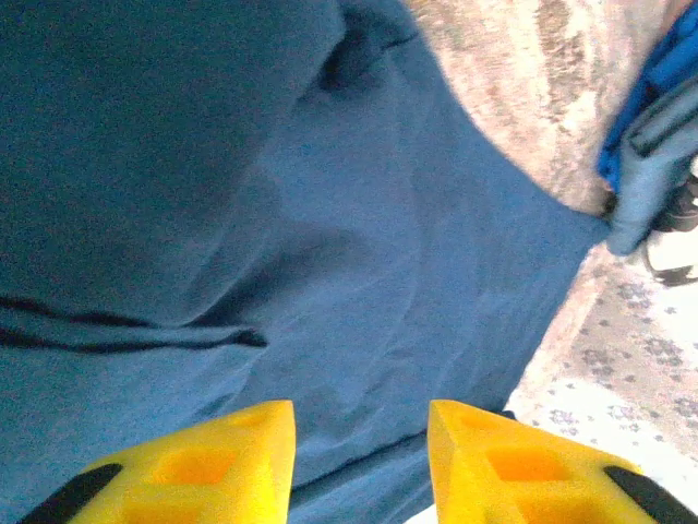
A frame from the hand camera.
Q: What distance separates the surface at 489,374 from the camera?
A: 393 millimetres
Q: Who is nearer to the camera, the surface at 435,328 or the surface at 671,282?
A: the surface at 435,328
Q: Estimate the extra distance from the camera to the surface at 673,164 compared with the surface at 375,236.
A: 117 millimetres
